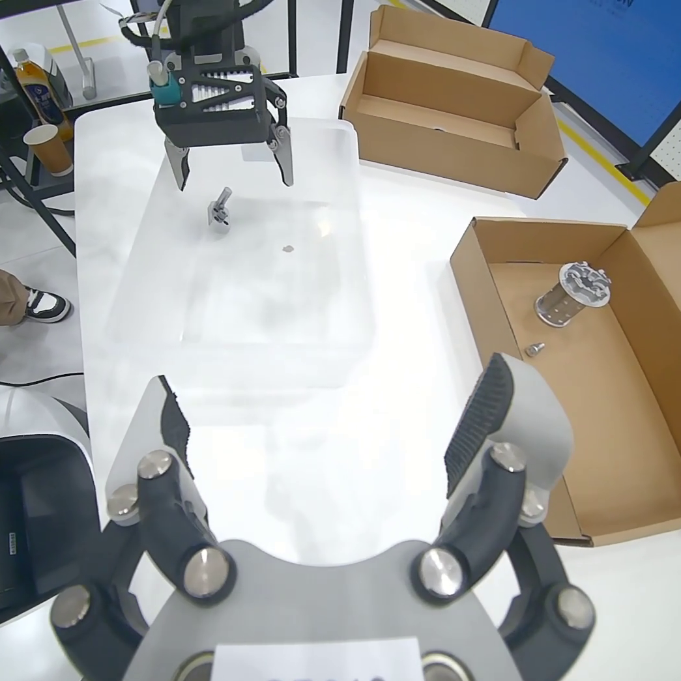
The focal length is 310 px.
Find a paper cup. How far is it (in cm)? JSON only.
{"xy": [53, 149], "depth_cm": 67.2}
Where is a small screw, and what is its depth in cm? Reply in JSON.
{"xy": [536, 348], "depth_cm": 33.6}
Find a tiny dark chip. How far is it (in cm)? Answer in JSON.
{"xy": [287, 249], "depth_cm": 38.2}
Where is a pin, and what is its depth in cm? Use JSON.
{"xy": [218, 211], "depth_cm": 38.4}
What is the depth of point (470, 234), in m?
0.34
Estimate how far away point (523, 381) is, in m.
0.09
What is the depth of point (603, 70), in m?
1.41
